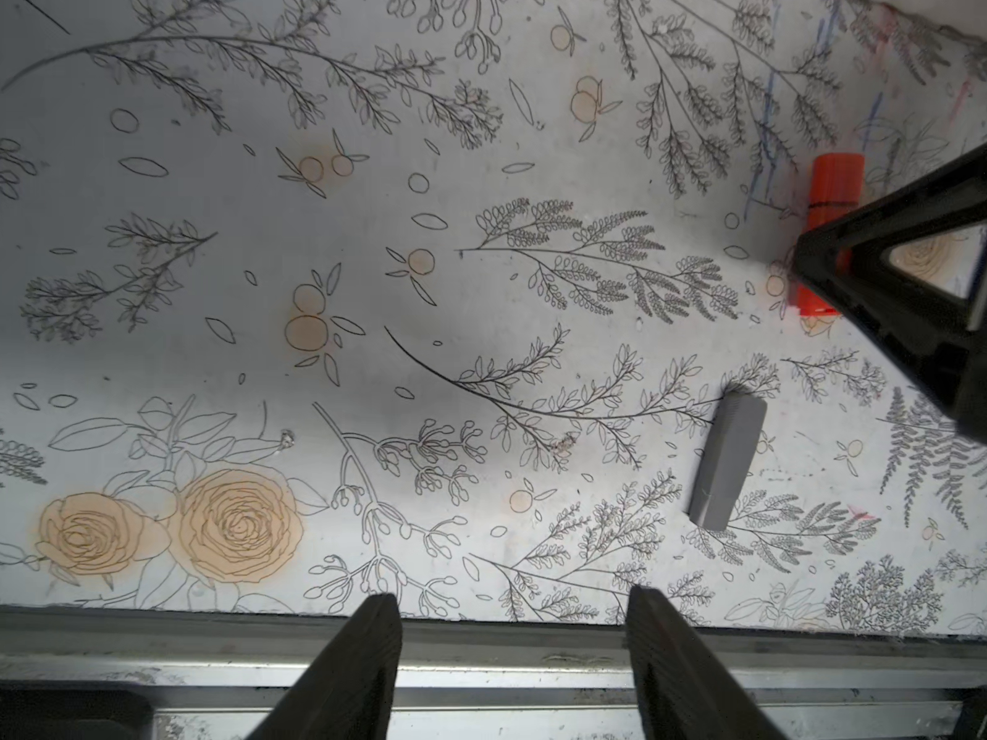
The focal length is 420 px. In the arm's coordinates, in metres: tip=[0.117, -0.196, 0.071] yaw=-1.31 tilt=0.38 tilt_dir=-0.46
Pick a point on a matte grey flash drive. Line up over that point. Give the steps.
Matte grey flash drive: at (736, 427)
Where the gripper would land: (459, 481)
Error right in the picture ≈ 0.112 m
Error up in the picture ≈ 0.013 m
Picture right, in the arm's axes = (cos(yaw), sin(yaw)) = (cos(-1.31), sin(-1.31)) = (0.258, -0.966)
Picture up, in the arm's axes = (-sin(yaw), cos(yaw)) = (0.966, 0.258)
Move = error right × picture right + error up × picture up = 0.112 × (0.258, -0.966) + 0.013 × (0.966, 0.258) = (0.041, -0.105) m
New position = tip + move = (0.117, -0.196) + (0.041, -0.105) = (0.158, -0.301) m
Length of the move = √(0.041² + (-0.105)²) = 0.113 m
Lined up before the move (within 0.02 m)? 0.113 ≥ 0.02, so no
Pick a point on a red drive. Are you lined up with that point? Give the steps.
Red drive: at (839, 170)
Where the gripper would land: (459, 481)
Error right in the picture ≈ 0.147 m
Error up in the picture ≈ 0.106 m
Picture right, in the arm's axes = (cos(yaw), sin(yaw)) = (cos(-1.31), sin(-1.31)) = (0.258, -0.966)
Picture up, in the arm's axes = (-sin(yaw), cos(yaw)) = (0.966, 0.258)
Move = error right × picture right + error up × picture up = 0.147 × (0.258, -0.966) + 0.106 × (0.966, 0.258) = (0.140, -0.115) m
New position = tip + move = (0.117, -0.196) + (0.140, -0.115) = (0.257, -0.311) m
Length of the move = √(0.140² + (-0.115)²) = 0.181 m
Lined up (within 0.02 m)? 0.181 ≥ 0.02, so no
